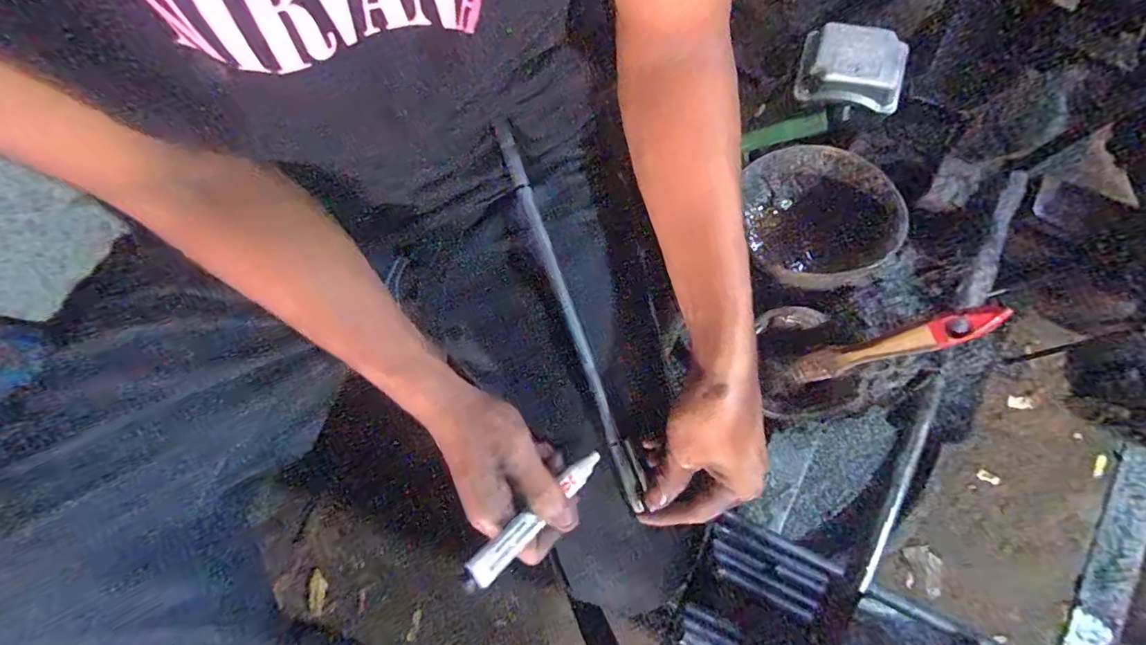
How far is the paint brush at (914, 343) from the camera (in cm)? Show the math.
Edges: (788, 376), (1013, 311)
Actual size parallel to the image plane: about 15.8 cm
Size in pixels = sqrt((1013 - 788)^2 + (376 - 311)^2) = 234 px
Focal length: about 500 px
Depth = focal length * actual size / size in pixels = 500 * 15.8 / 234 = 33.8 cm
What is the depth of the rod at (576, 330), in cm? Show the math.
Edges: (501, 117), (643, 512)
Actual size parallel to the image plane: about 31.4 cm
Size in pixels = sqrt((643 - 501)^2 + (512 - 117)^2) = 420 px
Depth = focal length * actual size / size in pixels = 500 * 31.4 / 420 = 37.4 cm
